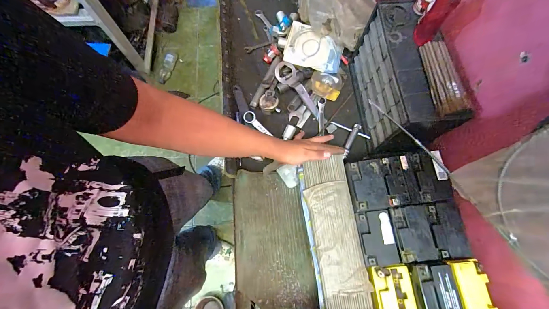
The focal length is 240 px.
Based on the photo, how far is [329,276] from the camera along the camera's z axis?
48.8 centimetres

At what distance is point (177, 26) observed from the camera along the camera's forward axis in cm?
167.0

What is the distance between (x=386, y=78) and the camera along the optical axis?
52.9 cm

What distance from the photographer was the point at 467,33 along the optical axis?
0.51m

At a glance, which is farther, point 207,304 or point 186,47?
point 186,47

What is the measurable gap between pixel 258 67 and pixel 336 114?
0.29m

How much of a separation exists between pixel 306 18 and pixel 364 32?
178 mm

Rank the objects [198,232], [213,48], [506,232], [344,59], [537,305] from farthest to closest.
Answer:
1. [213,48]
2. [198,232]
3. [344,59]
4. [537,305]
5. [506,232]

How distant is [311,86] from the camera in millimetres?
683

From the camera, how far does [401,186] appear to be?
516 millimetres

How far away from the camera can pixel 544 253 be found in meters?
0.23

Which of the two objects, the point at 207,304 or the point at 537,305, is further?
the point at 207,304

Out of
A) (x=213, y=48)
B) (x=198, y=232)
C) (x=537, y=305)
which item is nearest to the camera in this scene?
(x=537, y=305)

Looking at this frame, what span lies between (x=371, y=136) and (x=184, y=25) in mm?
1718

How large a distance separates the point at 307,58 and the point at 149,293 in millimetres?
668

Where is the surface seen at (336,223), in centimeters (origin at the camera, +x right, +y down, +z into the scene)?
(13.5, 14.9, 52.0)

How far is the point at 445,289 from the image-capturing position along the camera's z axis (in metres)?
0.44

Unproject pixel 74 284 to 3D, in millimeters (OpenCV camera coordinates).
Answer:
(-208, 135, 248)

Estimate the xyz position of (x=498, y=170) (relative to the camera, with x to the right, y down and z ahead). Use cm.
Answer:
(22.9, 1.6, 24.3)

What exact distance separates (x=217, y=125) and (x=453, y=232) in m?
0.52

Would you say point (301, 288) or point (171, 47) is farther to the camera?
point (171, 47)

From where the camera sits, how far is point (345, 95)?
691 millimetres

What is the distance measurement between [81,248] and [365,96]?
2.106 feet
